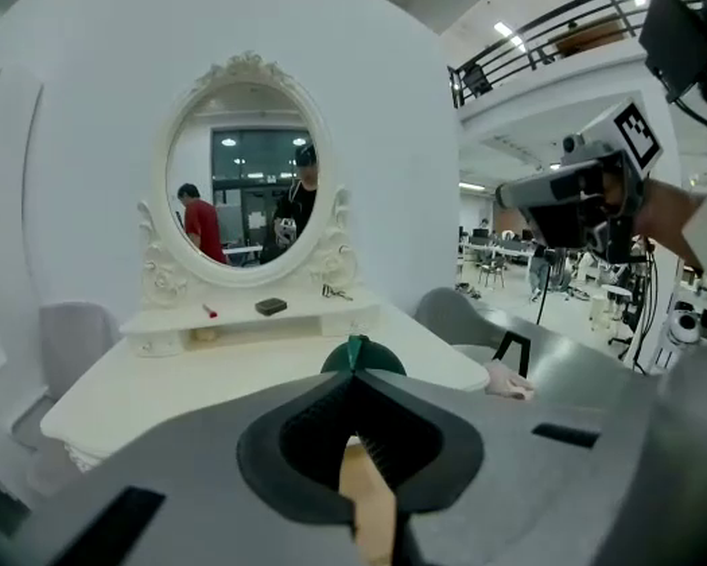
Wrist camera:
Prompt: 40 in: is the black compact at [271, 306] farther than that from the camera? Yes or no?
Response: no

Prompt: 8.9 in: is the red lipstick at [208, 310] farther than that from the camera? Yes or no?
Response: yes

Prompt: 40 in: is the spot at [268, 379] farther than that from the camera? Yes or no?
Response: no

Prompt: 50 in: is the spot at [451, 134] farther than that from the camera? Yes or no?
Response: no

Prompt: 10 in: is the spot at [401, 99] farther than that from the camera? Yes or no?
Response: yes

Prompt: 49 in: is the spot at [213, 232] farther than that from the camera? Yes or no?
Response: no

